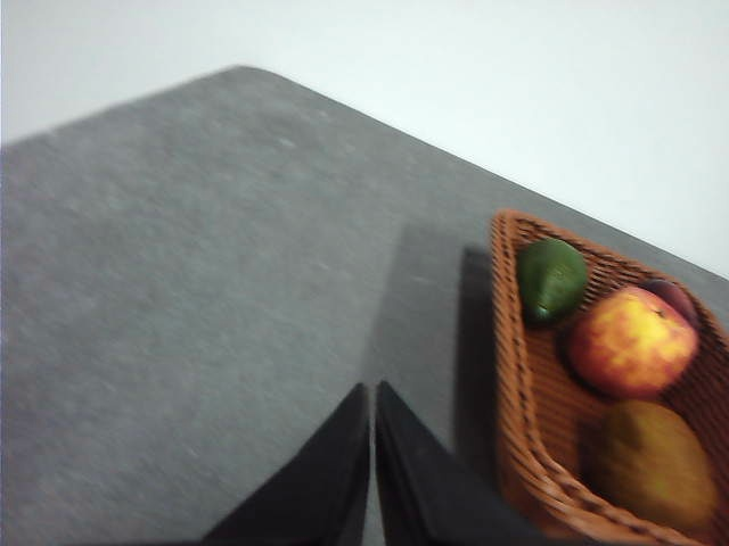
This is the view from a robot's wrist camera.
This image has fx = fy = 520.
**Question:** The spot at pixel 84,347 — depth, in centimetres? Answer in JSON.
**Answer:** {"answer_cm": 24.2}

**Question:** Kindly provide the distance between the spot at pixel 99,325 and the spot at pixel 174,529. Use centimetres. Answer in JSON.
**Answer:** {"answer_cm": 11.0}

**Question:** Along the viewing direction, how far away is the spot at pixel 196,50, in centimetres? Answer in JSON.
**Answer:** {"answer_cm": 68.8}

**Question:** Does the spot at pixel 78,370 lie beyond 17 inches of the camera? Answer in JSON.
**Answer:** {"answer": false}

